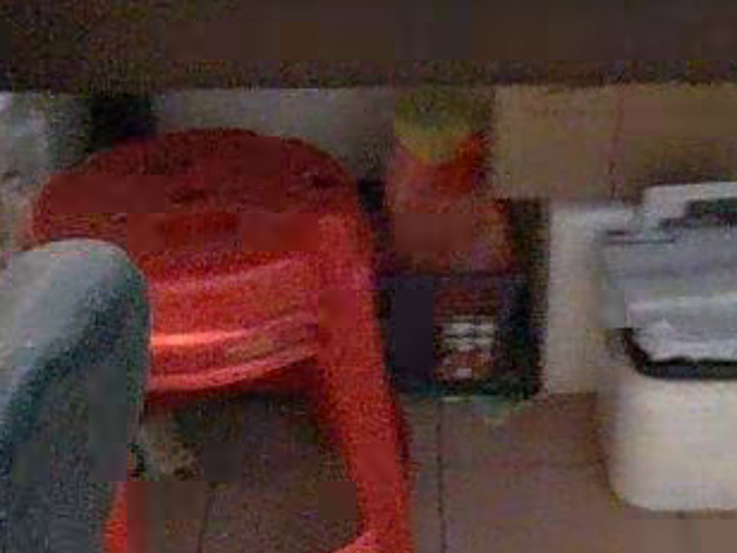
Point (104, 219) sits 83.3 centimetres from the camera.
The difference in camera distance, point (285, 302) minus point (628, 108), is -28.7 centimetres.
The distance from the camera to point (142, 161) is 90.8 centimetres.
